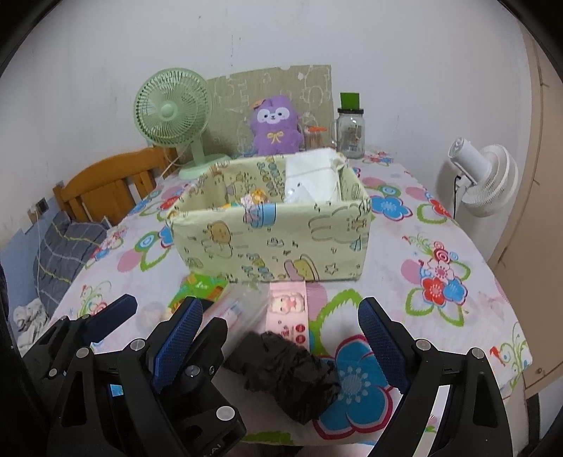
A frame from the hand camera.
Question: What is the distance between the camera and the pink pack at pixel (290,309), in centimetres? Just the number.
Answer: 20.6

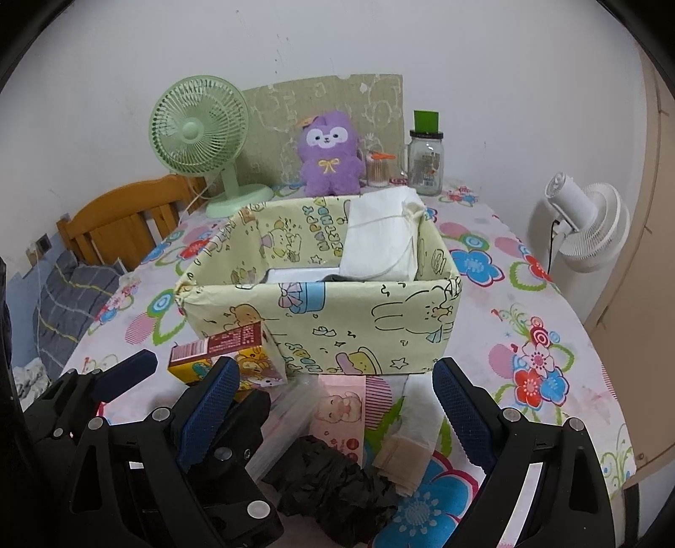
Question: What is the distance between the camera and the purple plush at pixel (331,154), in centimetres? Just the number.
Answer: 50.4

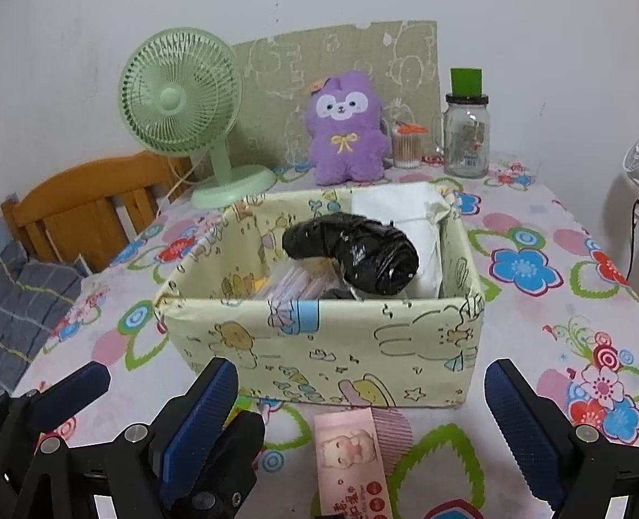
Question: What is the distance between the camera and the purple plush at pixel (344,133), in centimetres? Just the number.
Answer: 54.7

